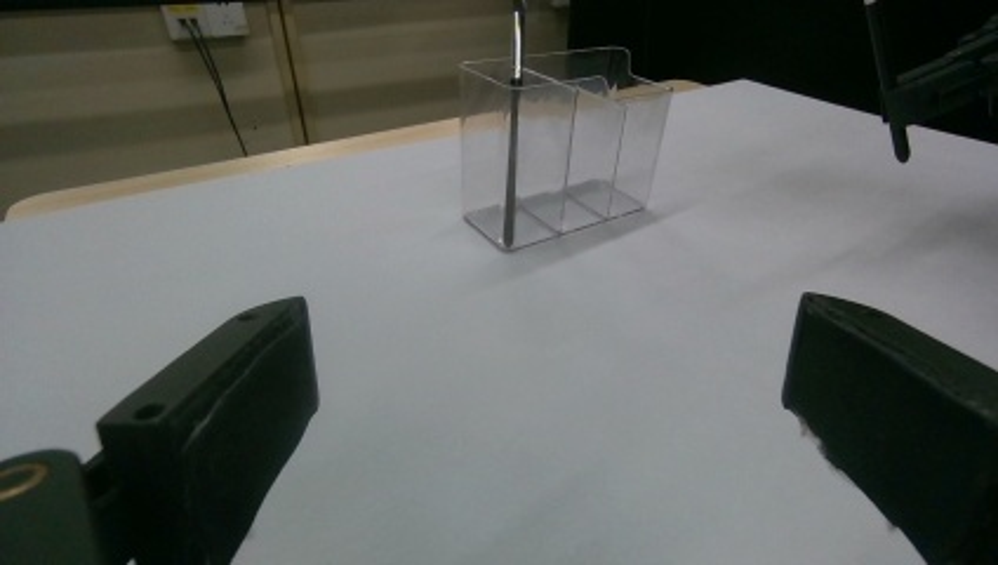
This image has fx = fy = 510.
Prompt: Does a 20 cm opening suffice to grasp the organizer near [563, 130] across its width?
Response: Yes.

